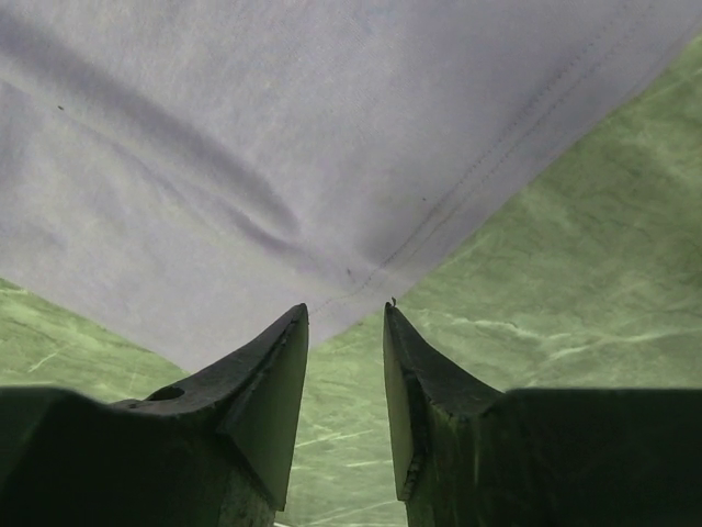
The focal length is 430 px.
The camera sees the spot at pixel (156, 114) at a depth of 6 in.
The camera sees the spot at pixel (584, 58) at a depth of 5 in.
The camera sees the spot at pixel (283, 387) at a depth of 4 in.
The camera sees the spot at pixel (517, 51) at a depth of 5 in.
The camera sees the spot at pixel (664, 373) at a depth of 10 in.
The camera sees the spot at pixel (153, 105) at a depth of 6 in.
